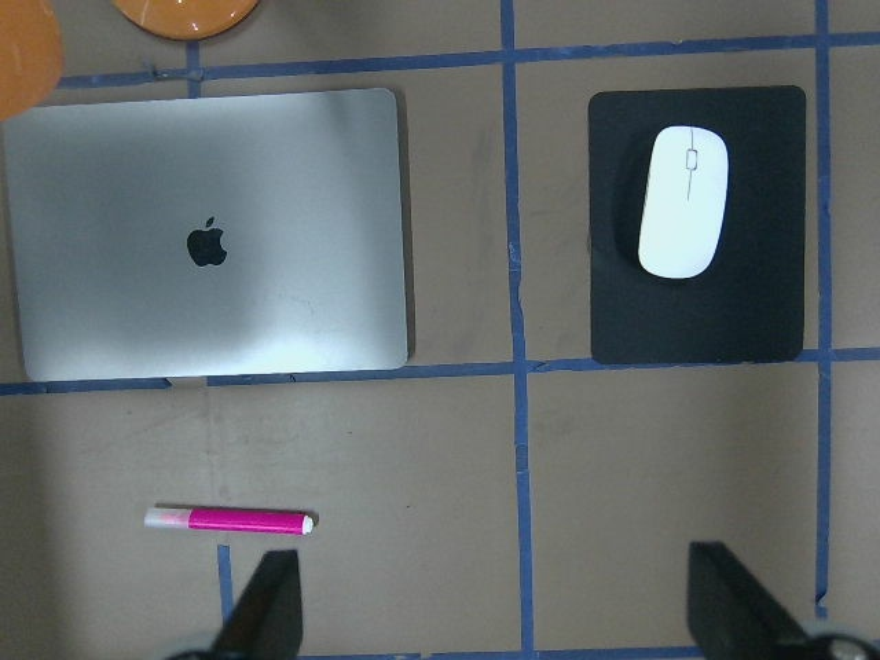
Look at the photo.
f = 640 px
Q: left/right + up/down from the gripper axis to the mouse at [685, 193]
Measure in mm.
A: It's 164 millimetres to the right and 129 millimetres up.
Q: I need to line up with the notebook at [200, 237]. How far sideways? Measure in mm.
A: About 201 millimetres to the left.
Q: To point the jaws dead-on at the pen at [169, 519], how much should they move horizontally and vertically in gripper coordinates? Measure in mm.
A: The in-plane displacement from the gripper axis to the pen at [169, 519] amounts to 234 millimetres to the left and 127 millimetres down.
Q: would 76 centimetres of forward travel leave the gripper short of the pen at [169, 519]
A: no
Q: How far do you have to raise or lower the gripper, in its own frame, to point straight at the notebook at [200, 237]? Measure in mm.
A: Shift 99 millimetres up.
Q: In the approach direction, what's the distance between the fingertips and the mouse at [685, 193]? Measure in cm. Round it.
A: 32 centimetres.
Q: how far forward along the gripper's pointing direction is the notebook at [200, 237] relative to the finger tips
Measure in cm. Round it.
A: 34 centimetres in the pointing direction.
